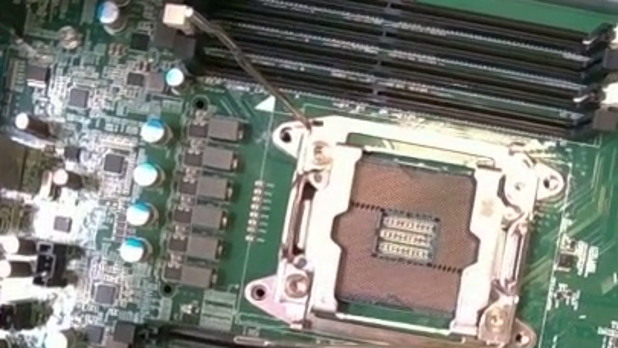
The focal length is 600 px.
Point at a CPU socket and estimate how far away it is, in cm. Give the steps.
Pixel: (403, 251)
Opposite edges: (287, 216), (524, 258)
Span in pixels = √((524 - 287)² + (258 - 216)²) = 241 px
Real span ≈ 8.3 cm
Depth = focal length · real span / span in pixels = 600 · 8.3 / 241 = 20.7 cm
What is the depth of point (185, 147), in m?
0.214
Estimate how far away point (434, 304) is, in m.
0.211
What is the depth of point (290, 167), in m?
0.214
